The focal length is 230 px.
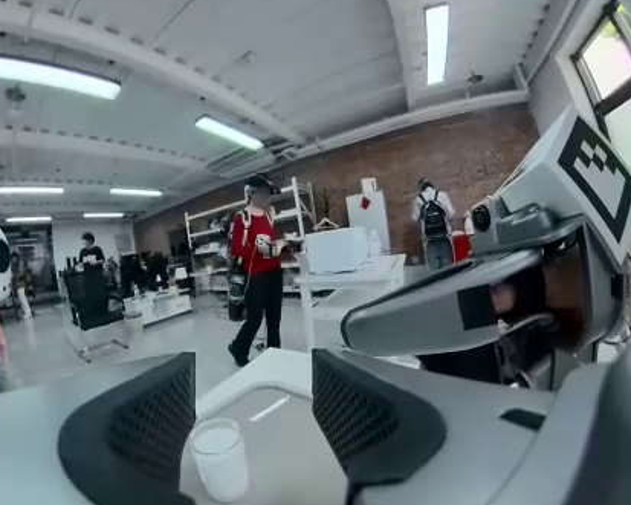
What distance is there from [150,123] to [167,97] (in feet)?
2.095

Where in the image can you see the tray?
(295, 491)

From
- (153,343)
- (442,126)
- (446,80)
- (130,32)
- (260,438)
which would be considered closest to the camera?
(260,438)

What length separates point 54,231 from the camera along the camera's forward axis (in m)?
2.931

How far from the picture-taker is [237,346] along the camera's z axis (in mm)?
1754

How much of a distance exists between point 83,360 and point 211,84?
3401 millimetres

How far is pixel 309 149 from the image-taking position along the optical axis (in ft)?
12.495

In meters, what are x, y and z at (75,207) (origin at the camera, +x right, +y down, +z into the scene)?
(-5.203, -0.941, 3.294)

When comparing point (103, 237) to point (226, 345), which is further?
point (103, 237)

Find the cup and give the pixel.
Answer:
(219, 458)

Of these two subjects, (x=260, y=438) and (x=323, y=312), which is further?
(x=323, y=312)

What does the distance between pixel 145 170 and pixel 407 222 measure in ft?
16.440

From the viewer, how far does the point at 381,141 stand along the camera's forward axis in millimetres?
3657

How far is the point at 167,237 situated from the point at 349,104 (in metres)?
4.835

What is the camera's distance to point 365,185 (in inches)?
133.98

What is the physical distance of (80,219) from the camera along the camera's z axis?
11.321 ft

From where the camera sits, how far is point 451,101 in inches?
115.10

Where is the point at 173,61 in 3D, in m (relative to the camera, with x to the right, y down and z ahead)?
(-1.237, -1.824, 1.486)

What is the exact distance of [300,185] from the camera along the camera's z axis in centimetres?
405.8
